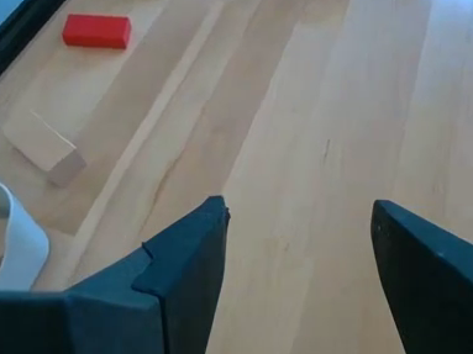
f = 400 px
Input: Sideways direction to move the gripper away from the plain tan wooden block @ (42, 144)?
Output: right
Input: If we moved the red block @ (92, 31) instead of the camera, which way sideways would it need to go to be horizontally centred in the photo?
Output: right
Input: Regarding the picture, is the plain tan wooden block @ (42, 144) down or up from the red block @ (92, 31)?
Output: down
